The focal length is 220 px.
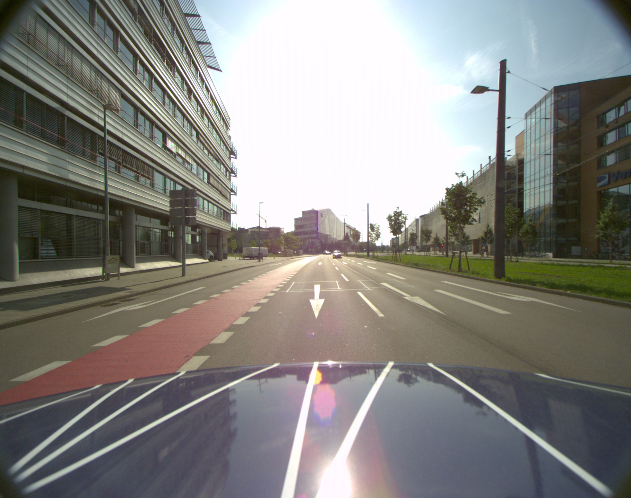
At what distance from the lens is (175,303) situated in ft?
24.9

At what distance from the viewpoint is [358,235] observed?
47.8 meters

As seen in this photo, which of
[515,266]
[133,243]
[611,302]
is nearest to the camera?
[611,302]

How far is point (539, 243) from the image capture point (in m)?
41.5

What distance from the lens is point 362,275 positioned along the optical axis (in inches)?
556

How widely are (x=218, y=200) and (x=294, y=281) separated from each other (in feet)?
71.8

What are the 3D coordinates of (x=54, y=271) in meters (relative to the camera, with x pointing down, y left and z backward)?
(0.89, 11.52, -9.74)

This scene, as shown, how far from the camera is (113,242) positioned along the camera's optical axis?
44.4 ft

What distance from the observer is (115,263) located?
1135cm

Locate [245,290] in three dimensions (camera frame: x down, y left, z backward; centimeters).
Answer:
(171, 313, -972)

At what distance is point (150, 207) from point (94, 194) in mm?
4133

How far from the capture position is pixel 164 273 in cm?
1524

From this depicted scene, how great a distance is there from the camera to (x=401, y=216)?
24.6 metres

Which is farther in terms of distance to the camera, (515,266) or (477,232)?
(477,232)

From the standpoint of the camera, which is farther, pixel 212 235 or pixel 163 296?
pixel 212 235

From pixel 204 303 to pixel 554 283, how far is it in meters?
15.2

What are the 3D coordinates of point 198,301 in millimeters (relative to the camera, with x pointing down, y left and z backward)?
(1765, 4206, -7881)

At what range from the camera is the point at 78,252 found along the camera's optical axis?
11206 mm

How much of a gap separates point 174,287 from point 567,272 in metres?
23.9

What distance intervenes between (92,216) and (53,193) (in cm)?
189

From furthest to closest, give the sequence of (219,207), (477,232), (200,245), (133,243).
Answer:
(477,232)
(219,207)
(200,245)
(133,243)

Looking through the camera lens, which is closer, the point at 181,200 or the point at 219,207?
the point at 181,200

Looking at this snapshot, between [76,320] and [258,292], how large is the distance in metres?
5.22
